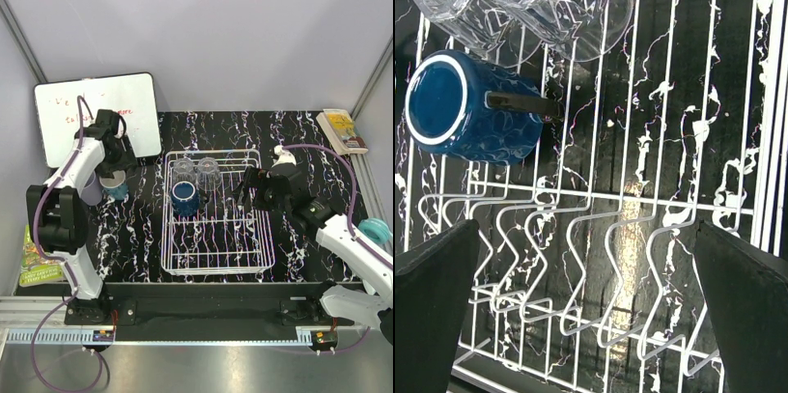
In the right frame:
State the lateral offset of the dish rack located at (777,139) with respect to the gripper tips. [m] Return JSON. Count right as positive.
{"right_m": 0.142}
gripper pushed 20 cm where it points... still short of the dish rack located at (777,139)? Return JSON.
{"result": false}
